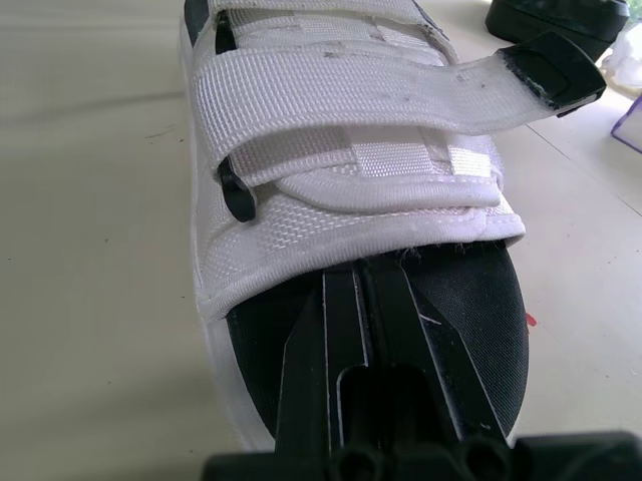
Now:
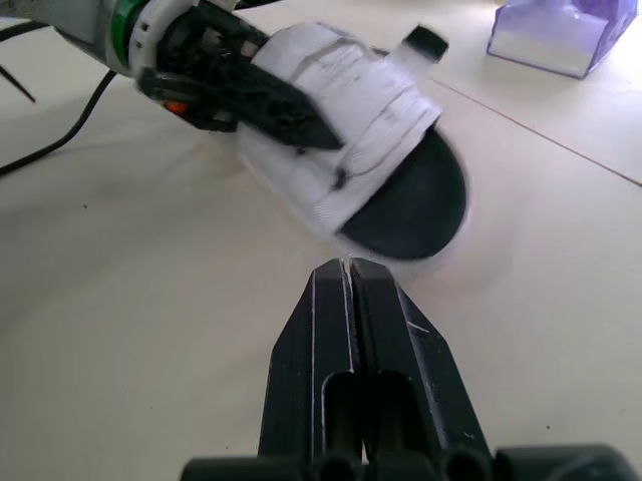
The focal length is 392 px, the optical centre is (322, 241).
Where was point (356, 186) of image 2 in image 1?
moved
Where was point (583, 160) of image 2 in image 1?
out of view
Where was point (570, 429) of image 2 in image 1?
out of view
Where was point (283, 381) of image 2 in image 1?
on the gripper
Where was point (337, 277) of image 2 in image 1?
on the gripper
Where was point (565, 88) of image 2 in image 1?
out of view
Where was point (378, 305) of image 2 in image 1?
on the gripper
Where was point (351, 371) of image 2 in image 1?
on the gripper
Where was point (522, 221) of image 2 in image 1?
out of view
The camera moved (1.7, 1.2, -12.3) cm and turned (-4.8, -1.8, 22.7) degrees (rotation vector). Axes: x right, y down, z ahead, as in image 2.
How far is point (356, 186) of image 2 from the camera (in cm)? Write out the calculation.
Same point in image 1: it moved, so can't triangulate
Depth ≈ 18.2 cm
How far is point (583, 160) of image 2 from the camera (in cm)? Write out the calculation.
Same point in image 1: out of view, so can't triangulate
Depth ≈ 25.4 cm
